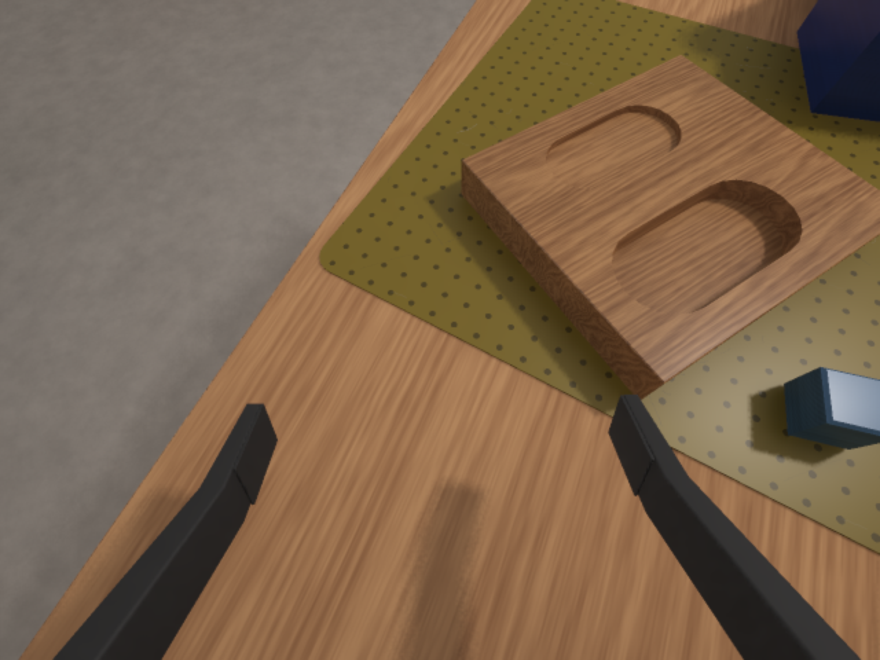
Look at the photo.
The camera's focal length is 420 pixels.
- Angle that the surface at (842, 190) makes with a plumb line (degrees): 90 deg
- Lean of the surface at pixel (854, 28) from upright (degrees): 0 deg
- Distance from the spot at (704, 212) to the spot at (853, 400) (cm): 10.5 cm
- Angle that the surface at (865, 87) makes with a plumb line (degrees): 0 deg
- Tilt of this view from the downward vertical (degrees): 26 deg
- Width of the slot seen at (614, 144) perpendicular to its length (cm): 3.9 cm
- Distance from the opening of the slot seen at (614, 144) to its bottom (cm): 0.5 cm
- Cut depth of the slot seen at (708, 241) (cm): 1.3 cm
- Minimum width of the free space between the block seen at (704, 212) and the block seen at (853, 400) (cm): 2.8 cm
